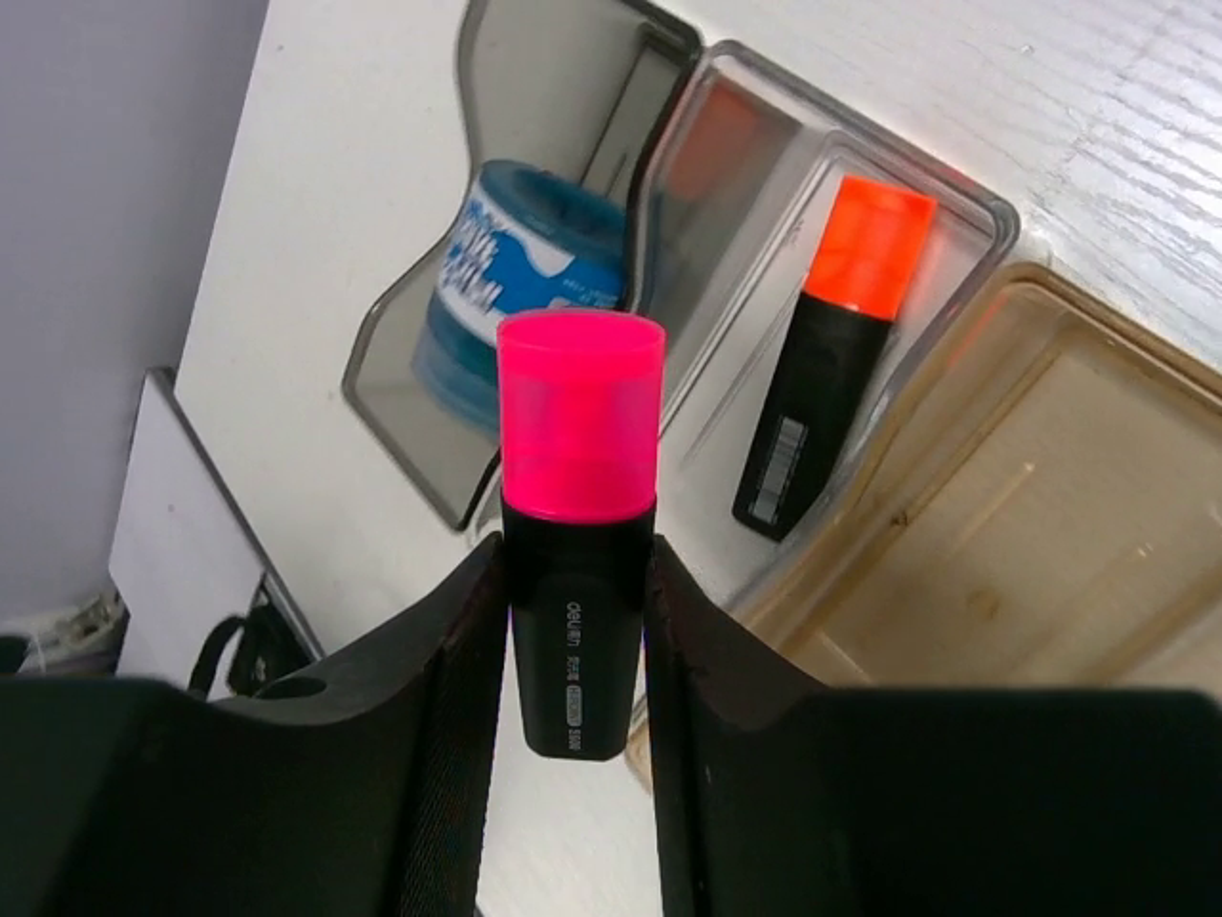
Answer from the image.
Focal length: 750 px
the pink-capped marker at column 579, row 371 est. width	2.6 centimetres.
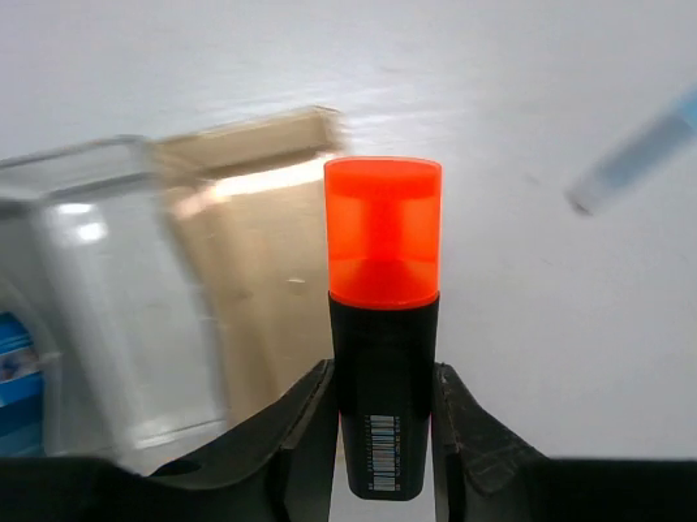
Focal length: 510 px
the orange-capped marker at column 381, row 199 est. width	2.6 centimetres.
